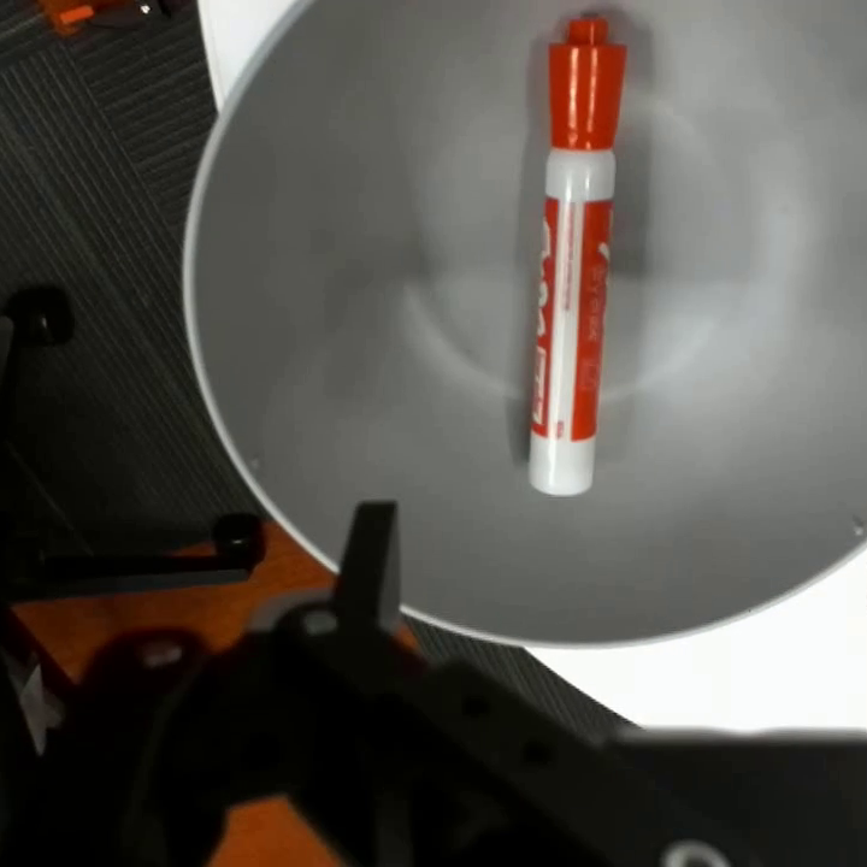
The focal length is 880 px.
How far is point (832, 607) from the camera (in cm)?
30.7
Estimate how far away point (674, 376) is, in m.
0.253
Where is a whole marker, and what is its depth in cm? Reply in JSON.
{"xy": [587, 62], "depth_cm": 20.6}
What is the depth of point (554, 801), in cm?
7.7
